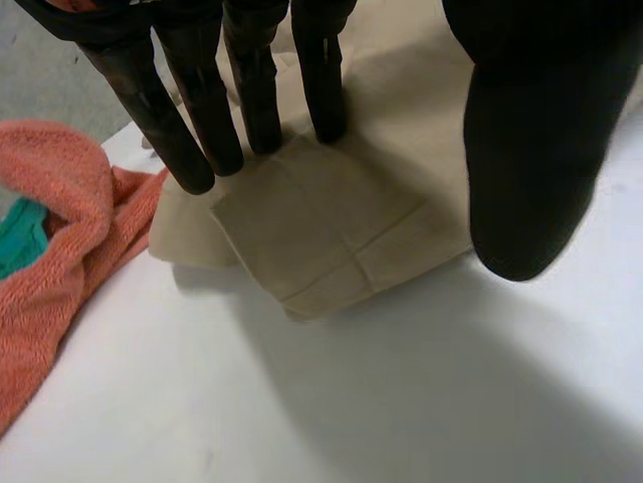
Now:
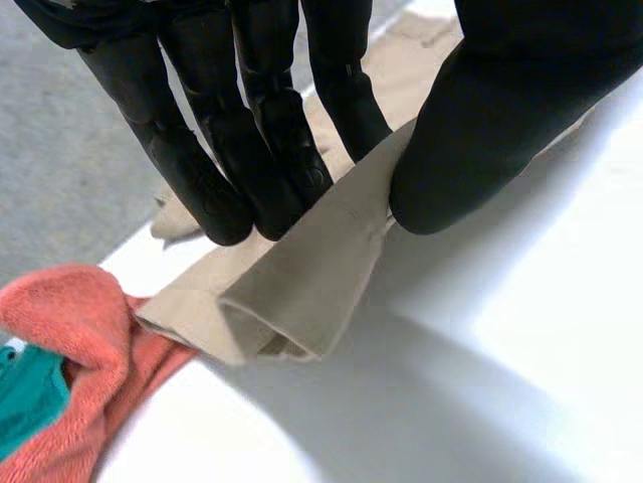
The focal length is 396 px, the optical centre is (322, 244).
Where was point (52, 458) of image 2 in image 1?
[30, 297]
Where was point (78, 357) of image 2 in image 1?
[58, 208]
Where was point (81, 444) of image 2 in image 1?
[59, 288]
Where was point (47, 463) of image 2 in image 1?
[25, 301]
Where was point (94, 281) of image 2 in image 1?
[80, 142]
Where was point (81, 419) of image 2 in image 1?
[59, 264]
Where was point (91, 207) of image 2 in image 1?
[84, 88]
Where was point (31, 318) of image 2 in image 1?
[9, 165]
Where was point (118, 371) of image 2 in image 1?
[97, 226]
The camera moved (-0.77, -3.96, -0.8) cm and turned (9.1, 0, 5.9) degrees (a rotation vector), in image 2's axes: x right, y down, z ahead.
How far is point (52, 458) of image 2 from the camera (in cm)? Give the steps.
In image 1: (30, 297)
Lens distortion: small
Without the rotation = (30, 297) rotated by (-9.1, 0, -5.9) degrees = (29, 394)
Disparity in y = 394 − 458 = -64 px
Pixels from centre = 394 − 244 = 150 px
Depth = (focal length × move down − pixels from centre × move ahead) / disparity = (396 × (-3.96) − 150 × (-0.8)) / (-64) = (-1568.16 − (-120)) / (-64) = -1448.16 / (-64) = 22.6 cm
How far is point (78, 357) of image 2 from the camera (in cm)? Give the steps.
In image 1: (58, 208)
Lens distortion: small
Without the rotation = (58, 208) rotated by (-9.1, 0, -5.9) degrees = (58, 298)
Disparity in y = 298 − 357 = -59 px
Pixels from centre = 298 − 244 = 54 px
Depth = (focal length × move down − pixels from centre × move ahead) / disparity = (396 × (-3.96) − 54 × (-0.8)) / (-59) = (-1568.16 − (-43.2)) / (-59) = -1524.96 / (-59) = 25.8 cm
